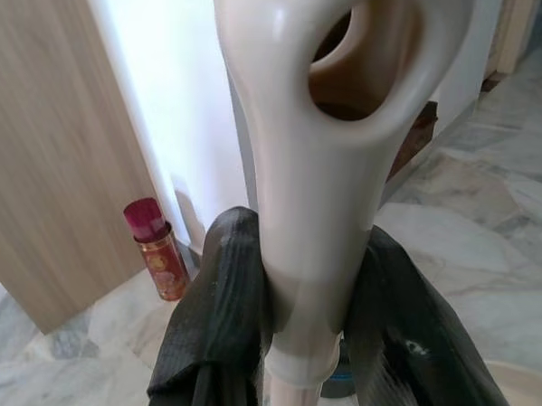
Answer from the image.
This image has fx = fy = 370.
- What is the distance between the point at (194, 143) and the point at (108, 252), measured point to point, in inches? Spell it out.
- Twenty inches.
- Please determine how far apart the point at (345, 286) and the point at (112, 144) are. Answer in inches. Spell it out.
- Forty-one inches.
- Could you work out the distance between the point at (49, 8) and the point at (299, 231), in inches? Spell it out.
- Thirty-nine inches.
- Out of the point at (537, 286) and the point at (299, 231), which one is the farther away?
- The point at (537, 286).
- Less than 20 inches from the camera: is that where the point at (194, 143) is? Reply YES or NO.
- NO.
